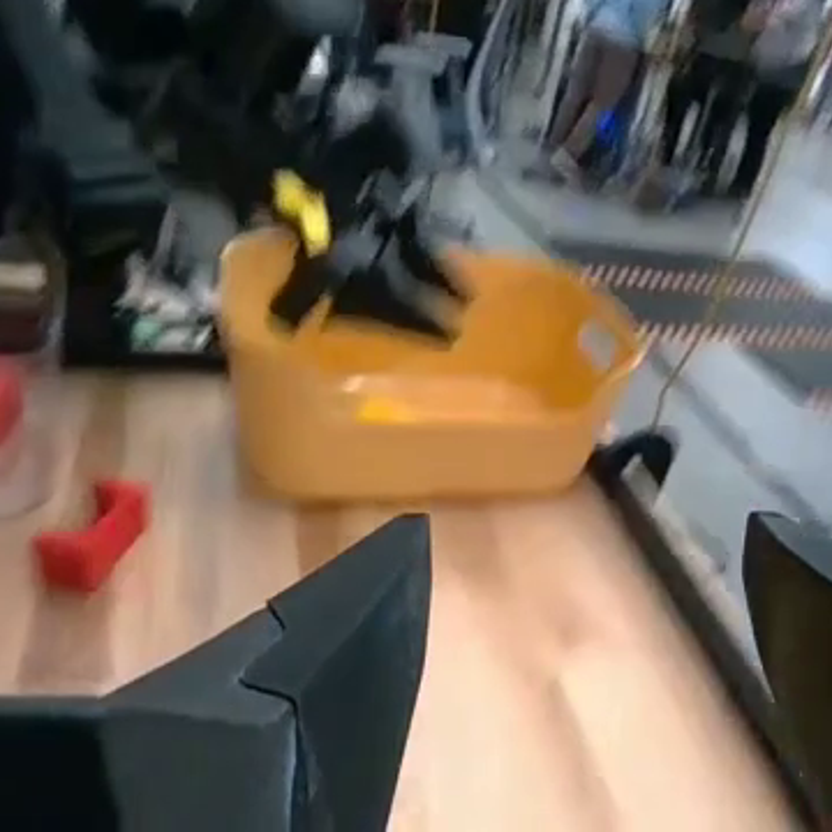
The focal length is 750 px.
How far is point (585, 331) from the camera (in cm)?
59.8
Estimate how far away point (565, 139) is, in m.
4.72
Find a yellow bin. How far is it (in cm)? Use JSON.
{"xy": [382, 417], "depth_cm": 46.4}
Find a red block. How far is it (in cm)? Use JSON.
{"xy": [79, 555], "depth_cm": 38.2}
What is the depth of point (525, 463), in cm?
52.2
